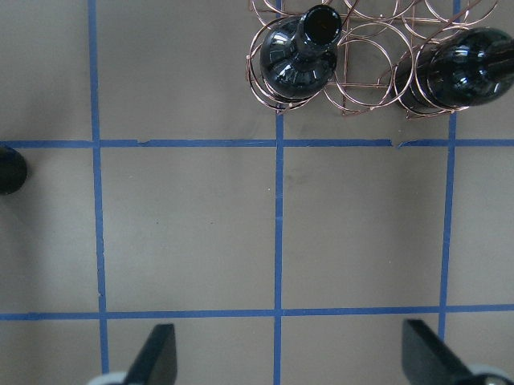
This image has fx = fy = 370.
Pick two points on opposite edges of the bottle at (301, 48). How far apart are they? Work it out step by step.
True size ≈ 6.9 cm
Edges: (289, 17), (319, 91)
Size in the image = √((319 − 289)² + (91 − 17)²) = 80 px
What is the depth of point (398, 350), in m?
0.539
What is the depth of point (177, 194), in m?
0.504
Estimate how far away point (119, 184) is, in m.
0.499
